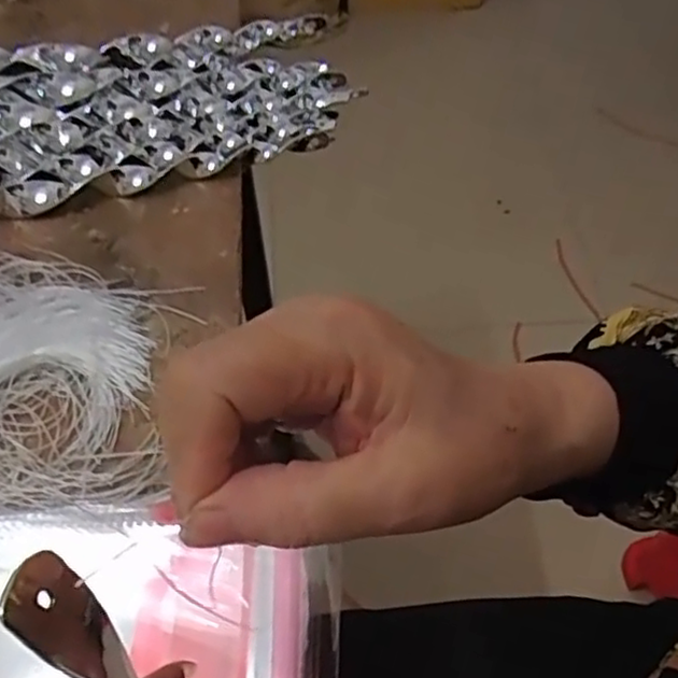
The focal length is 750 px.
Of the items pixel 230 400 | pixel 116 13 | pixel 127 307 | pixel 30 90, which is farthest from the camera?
pixel 116 13

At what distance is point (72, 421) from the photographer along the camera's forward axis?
38.2 centimetres

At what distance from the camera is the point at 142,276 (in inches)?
17.49

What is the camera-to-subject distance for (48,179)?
0.490m

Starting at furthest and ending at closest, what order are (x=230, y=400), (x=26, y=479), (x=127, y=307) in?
(x=127, y=307), (x=26, y=479), (x=230, y=400)

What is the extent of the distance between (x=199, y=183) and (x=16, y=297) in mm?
134

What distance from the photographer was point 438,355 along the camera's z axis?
207 mm

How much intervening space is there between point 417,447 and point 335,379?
0.094ft

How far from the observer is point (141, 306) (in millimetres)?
429

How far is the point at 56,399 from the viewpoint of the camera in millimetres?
390

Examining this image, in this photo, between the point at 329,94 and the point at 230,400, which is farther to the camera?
the point at 329,94

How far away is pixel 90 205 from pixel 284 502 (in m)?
0.352

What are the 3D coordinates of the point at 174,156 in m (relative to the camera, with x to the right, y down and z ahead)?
(-0.103, -0.111, 0.500)

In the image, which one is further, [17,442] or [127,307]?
[127,307]

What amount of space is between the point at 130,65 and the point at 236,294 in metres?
0.212

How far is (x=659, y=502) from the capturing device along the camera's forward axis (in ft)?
0.996

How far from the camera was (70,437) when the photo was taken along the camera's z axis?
37.6cm

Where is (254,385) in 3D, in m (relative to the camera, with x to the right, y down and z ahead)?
(-0.020, 0.012, 0.181)

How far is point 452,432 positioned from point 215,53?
0.432 metres

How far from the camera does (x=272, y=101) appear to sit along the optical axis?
0.524 m

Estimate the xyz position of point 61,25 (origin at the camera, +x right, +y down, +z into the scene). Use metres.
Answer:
(-0.208, -0.230, 0.617)

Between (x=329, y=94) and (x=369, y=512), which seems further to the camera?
(x=329, y=94)

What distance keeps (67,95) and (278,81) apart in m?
0.138
